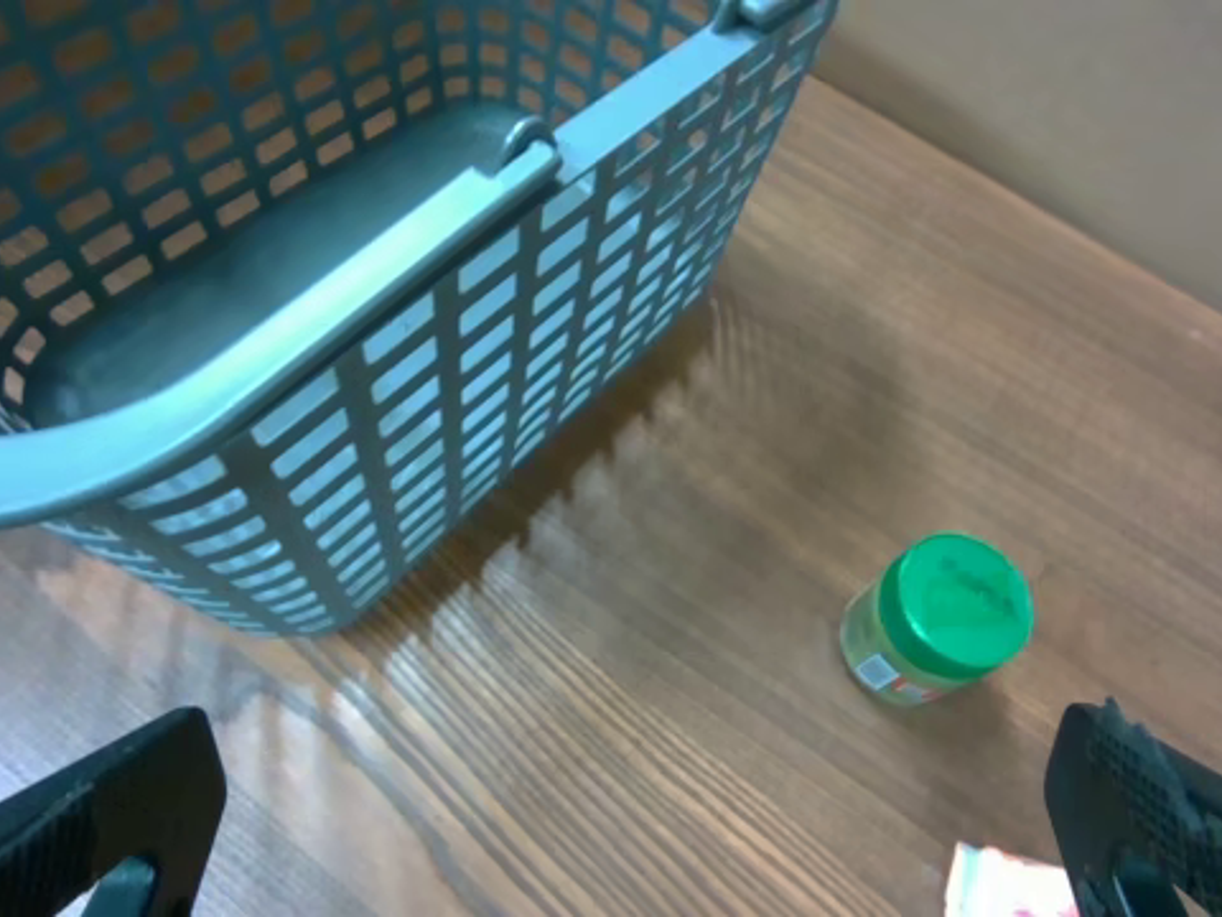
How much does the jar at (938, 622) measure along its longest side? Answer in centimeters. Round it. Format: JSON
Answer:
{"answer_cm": 10}
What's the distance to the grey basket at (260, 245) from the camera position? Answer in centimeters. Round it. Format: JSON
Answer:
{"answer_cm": 51}
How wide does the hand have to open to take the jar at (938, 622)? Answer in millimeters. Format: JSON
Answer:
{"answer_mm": 62}
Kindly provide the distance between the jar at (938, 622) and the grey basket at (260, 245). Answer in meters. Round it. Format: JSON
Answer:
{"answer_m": 0.44}
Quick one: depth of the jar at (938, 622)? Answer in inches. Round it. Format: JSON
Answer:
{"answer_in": 15}
